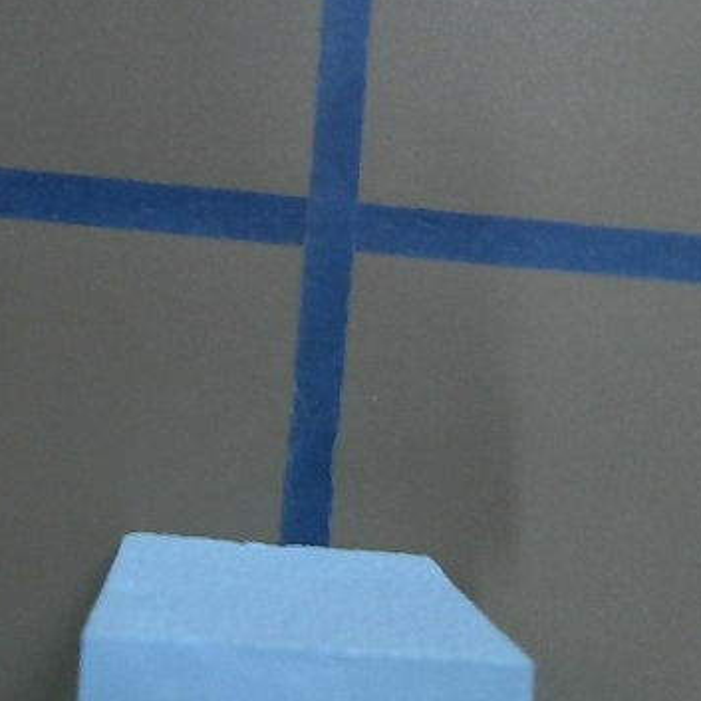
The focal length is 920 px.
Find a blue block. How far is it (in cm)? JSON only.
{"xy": [221, 646], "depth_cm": 12.1}
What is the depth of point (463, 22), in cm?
18.7
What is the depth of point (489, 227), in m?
0.185
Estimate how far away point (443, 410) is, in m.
0.182
